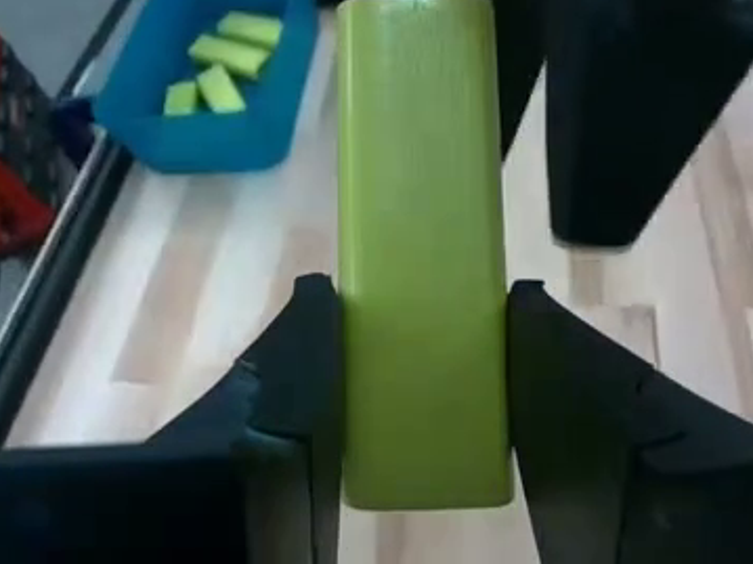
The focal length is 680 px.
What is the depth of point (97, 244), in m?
0.474
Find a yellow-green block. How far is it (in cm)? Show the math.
Pixel: (420, 240)
Edge pixels: (337, 255), (505, 250)
Apparent size = sqrt((505 - 337)^2 + (255 - 250)^2) = 168 px
True size: about 2.5 cm
Depth = focal length * true size / apparent size = 680 * 2.5 / 168 = 10.1 cm
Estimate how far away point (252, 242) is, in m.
0.446
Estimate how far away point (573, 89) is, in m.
0.084
